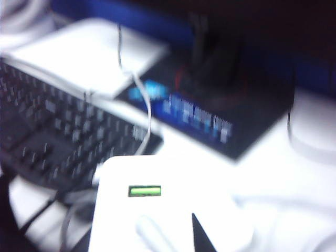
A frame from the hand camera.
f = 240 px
I want to know how far the charger at pixel <157, 178> is from the camera. Measure in centimetres. Digits only.
8.7
Identify the one closer to the camera: point <179, 230> or point <57, 72>.
point <179, 230>
Judge whether point <318, 8> lies more than 40 centimeters away from the camera. Yes or no?
no
